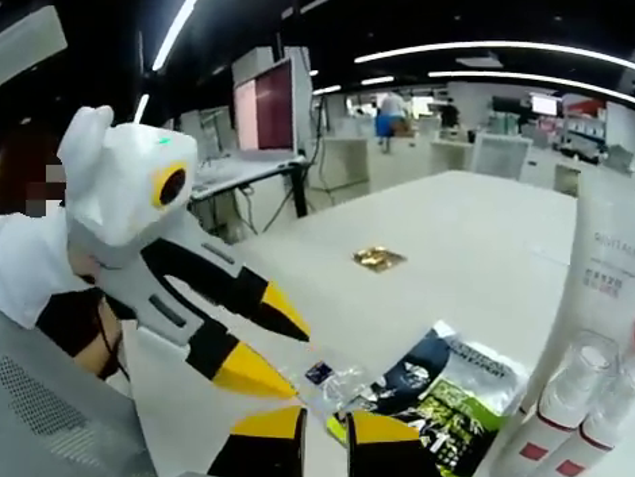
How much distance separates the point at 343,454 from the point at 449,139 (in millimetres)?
2750

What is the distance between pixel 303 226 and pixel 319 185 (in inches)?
129.66

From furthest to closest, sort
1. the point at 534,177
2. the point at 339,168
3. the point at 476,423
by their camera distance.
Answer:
the point at 339,168 → the point at 534,177 → the point at 476,423

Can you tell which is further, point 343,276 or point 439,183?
point 439,183

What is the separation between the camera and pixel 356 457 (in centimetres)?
6.2

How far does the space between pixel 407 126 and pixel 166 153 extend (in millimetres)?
2990

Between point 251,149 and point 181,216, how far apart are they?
2.191ft

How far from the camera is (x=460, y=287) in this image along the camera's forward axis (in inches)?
13.17

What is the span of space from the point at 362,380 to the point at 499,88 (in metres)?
5.868

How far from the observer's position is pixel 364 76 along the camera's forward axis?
188.97 inches

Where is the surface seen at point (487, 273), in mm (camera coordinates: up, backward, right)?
(-43, -353, 240)

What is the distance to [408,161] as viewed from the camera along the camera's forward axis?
102.68 inches

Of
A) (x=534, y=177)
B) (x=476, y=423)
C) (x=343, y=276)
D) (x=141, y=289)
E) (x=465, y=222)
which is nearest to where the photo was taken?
(x=141, y=289)

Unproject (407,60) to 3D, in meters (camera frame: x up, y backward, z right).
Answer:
(3.498, -4.530, 1.647)

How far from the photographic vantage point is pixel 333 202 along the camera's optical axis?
3357 millimetres

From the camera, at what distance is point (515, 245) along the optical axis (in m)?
0.420

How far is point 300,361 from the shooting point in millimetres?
259

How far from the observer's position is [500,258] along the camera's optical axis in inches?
15.14

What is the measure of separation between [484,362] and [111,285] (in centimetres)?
29.6

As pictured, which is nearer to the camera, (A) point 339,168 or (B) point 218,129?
(A) point 339,168

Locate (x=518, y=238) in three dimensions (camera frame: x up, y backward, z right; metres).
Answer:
(0.013, -0.443, 0.376)

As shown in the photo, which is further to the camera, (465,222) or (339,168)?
(339,168)

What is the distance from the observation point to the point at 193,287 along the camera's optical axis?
185 millimetres
